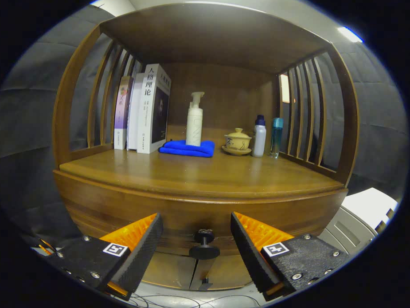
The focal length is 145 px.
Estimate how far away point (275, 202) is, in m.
0.159
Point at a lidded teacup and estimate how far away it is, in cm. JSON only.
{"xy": [237, 142], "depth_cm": 38.9}
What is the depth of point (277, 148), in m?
0.422
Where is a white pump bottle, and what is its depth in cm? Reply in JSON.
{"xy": [195, 119], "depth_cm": 39.4}
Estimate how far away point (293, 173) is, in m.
0.253
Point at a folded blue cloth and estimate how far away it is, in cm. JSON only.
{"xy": [188, 148], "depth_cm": 36.2}
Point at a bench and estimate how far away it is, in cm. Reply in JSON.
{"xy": [192, 174], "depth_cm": 22.6}
